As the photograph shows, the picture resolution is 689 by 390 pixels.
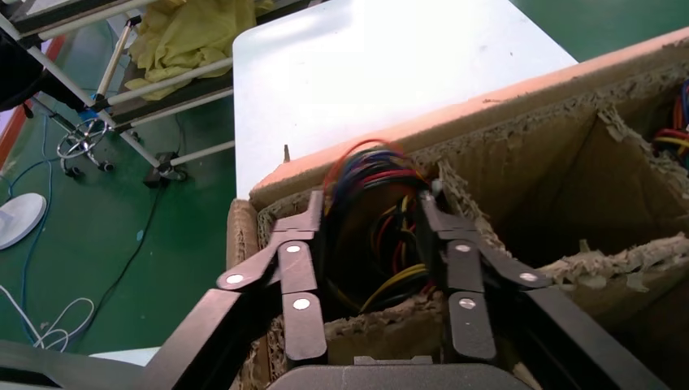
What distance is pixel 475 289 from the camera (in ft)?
0.310

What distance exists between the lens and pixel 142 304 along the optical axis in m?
1.429

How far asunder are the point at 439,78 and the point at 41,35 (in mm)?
1259

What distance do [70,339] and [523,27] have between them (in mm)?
1864

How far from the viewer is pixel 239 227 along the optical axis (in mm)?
169

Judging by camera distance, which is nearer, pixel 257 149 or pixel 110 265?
pixel 257 149

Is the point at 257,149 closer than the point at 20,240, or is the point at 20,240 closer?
the point at 257,149

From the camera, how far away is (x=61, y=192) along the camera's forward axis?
1.985 m

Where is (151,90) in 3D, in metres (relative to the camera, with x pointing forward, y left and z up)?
(1.320, 0.733, 0.407)

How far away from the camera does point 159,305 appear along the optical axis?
4.611ft

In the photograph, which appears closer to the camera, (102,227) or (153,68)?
(153,68)

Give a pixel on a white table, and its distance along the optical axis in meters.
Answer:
(366,72), 0.670 meters

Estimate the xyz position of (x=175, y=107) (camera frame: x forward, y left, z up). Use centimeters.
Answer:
(139.3, 67.5, 36.1)

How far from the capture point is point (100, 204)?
1843mm

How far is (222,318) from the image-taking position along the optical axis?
87mm

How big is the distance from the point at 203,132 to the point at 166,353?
80.98 inches

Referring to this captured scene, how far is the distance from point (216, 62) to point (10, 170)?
6.384 ft

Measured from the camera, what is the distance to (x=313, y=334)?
82mm
